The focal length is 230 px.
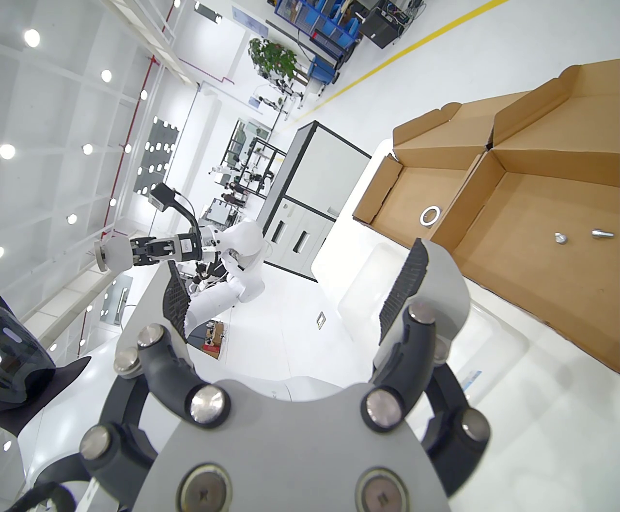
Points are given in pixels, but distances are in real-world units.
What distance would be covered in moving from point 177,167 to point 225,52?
283.4 cm

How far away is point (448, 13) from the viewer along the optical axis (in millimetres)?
2008

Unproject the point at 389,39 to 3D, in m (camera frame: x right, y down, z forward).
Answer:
(1.339, -2.969, 3.077)

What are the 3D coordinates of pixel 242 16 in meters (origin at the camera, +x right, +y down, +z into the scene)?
(-1.104, -4.862, 4.572)

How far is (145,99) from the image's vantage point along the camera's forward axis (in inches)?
191.74

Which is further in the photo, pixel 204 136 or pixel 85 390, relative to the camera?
pixel 204 136

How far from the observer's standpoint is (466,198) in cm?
41.6

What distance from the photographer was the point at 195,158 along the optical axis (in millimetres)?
5590

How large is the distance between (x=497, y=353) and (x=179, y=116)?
672.5 centimetres

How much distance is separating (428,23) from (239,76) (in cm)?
434.4

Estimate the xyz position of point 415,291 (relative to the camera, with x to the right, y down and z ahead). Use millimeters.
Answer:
(45, 16, 86)

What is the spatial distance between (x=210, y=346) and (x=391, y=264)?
16.157ft

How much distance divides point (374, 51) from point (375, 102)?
4.993 feet

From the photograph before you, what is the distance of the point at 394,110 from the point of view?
7.814ft

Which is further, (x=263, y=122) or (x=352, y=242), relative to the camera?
(x=263, y=122)

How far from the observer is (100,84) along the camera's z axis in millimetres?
3521

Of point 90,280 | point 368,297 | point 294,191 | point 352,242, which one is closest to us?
point 368,297

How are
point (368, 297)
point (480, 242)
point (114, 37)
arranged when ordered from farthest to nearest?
point (114, 37)
point (368, 297)
point (480, 242)

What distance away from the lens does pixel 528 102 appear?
1.186 feet

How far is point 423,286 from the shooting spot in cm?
8.5

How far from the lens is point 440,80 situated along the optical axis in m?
1.829

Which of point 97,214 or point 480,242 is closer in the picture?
point 480,242

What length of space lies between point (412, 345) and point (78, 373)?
549 mm
